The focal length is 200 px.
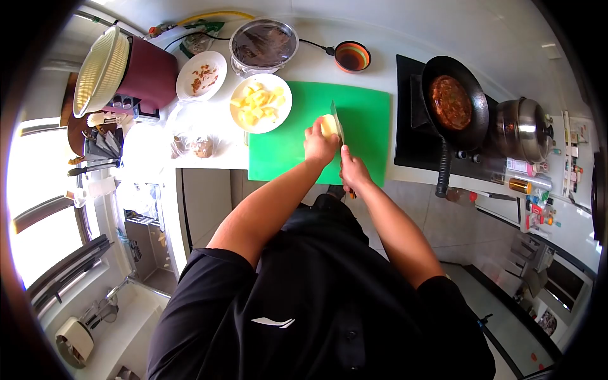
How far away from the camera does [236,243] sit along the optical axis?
288mm

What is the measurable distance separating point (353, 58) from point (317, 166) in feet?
1.396

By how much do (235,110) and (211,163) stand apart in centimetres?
20.7

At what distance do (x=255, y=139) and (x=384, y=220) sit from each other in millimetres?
458

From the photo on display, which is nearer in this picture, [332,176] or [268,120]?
[268,120]

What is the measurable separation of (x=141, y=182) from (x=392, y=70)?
1121mm

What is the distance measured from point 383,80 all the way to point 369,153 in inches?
11.37

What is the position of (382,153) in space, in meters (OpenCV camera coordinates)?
(0.234, -0.139, 0.594)

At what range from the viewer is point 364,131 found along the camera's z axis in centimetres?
56.9

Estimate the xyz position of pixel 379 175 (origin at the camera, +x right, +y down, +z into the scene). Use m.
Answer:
(0.226, -0.069, 0.605)

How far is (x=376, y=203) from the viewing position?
435 millimetres

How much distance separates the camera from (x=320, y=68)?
0.548m

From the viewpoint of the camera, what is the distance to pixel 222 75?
523 millimetres

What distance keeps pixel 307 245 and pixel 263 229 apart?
3.32 inches

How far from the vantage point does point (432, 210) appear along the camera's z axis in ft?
4.719

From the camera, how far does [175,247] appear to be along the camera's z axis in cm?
69.7

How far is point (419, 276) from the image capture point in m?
0.310

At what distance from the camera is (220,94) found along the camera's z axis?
580 mm

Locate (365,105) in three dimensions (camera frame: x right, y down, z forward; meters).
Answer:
(0.179, -0.295, 0.566)
